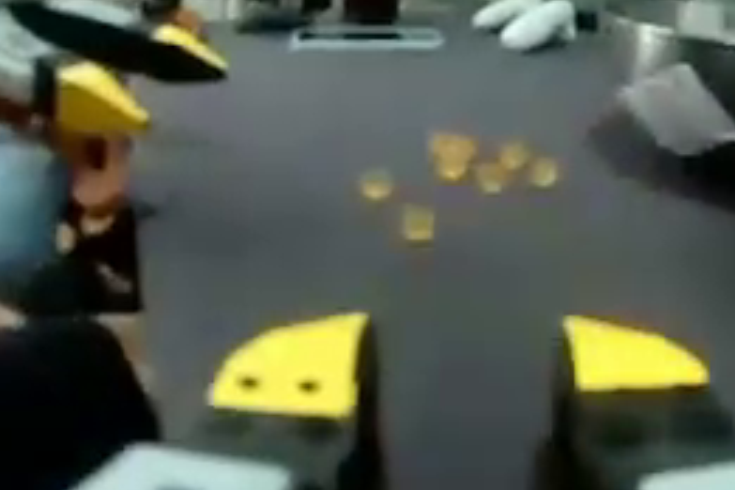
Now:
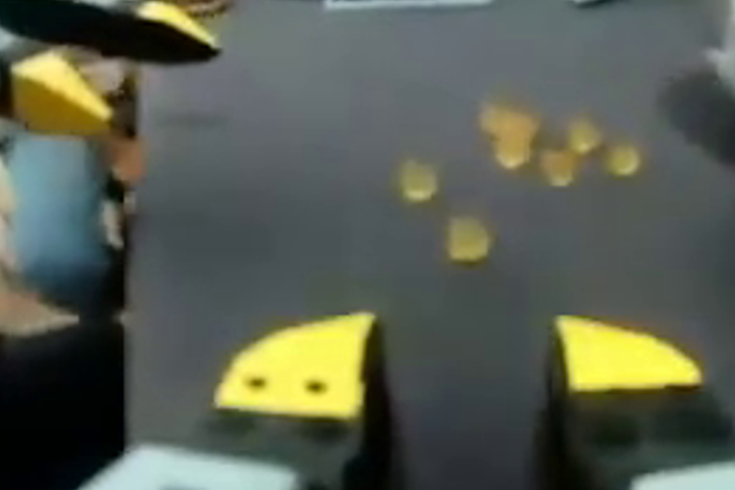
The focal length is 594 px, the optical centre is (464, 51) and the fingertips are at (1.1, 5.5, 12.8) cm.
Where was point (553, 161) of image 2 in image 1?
[485, 172]
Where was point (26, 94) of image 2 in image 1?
[71, 98]
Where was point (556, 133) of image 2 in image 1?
[490, 152]
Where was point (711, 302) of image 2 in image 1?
[621, 296]
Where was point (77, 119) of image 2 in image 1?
[119, 122]
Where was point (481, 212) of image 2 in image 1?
[428, 206]
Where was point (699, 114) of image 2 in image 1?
[617, 143]
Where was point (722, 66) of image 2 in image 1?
[631, 100]
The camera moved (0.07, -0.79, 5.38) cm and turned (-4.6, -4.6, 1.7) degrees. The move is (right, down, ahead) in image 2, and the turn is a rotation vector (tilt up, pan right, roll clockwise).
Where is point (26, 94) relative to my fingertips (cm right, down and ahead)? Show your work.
In image 1: (71, 98)
Lens distortion: too large to triangulate
Depth by eye ~ 18.5 cm
Right of the camera ~ -17.1 cm
Down from the camera ~ 1.7 cm
From the fingertips = (right, down, depth) - fingertips = (-17.1, 1.7, 18.5) - (1.1, 5.5, 12.8) = (-18.2, -3.8, 5.7) cm
If I closed now, would that point be between the fingertips? no
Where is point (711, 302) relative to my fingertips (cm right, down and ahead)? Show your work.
In image 1: (621, 296)
Lens distortion: too large to triangulate
Depth by eye ~ 16.3 cm
Right of the camera ~ 7.7 cm
Down from the camera ~ 7.9 cm
From the fingertips = (right, down, depth) - fingertips = (7.7, 7.9, 16.3) - (1.1, 5.5, 12.8) = (6.6, 2.4, 3.5) cm
If I closed now, would that point be between the fingertips? no
